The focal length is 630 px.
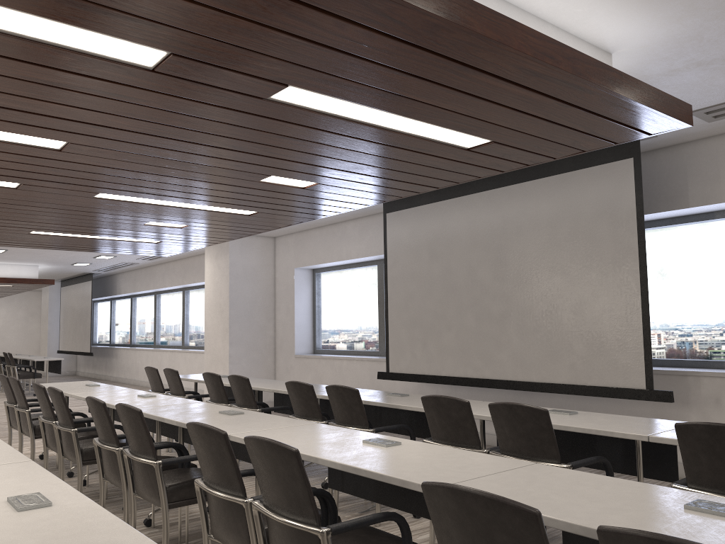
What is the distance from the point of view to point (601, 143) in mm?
3937

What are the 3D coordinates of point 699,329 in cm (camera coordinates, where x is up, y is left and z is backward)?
(-53, -312, -581)

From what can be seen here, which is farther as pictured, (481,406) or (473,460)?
(481,406)

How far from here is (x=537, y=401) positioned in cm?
664

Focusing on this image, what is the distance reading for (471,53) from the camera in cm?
261

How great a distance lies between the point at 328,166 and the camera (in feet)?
14.5

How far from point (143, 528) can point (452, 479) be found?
288cm

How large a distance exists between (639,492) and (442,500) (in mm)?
832

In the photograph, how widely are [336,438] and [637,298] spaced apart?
3.21 meters

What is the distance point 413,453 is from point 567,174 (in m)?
3.82

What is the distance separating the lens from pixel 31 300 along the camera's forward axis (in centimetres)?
2349

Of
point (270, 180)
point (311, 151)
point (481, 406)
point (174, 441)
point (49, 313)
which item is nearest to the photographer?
point (311, 151)

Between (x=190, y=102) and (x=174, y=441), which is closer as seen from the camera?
(x=190, y=102)

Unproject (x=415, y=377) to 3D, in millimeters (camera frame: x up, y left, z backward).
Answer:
(-1203, -601, -7152)

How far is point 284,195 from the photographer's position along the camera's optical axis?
533cm

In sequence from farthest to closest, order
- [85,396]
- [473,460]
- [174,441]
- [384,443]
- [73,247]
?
[73,247] > [174,441] > [85,396] > [384,443] > [473,460]

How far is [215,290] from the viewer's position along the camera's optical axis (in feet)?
34.9

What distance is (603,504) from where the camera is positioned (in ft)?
6.32

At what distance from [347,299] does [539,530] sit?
8540 millimetres

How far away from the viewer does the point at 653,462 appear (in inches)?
143

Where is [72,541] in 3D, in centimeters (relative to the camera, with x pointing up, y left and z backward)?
(-71, 77, -166)

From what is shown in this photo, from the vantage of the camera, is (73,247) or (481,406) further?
(73,247)

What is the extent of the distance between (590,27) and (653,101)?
522mm
